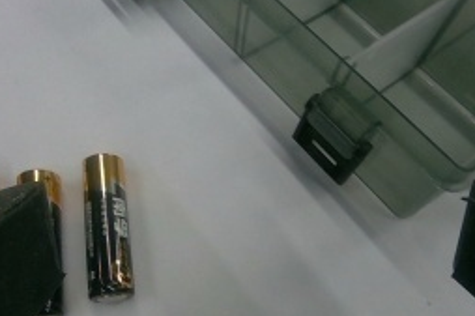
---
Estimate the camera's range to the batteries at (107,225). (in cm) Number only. 12.9
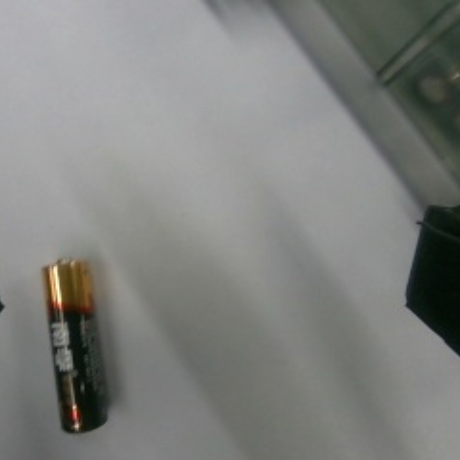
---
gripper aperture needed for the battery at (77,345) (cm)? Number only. 1.4
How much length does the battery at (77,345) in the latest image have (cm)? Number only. 4.9
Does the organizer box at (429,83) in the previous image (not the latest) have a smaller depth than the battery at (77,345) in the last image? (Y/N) N
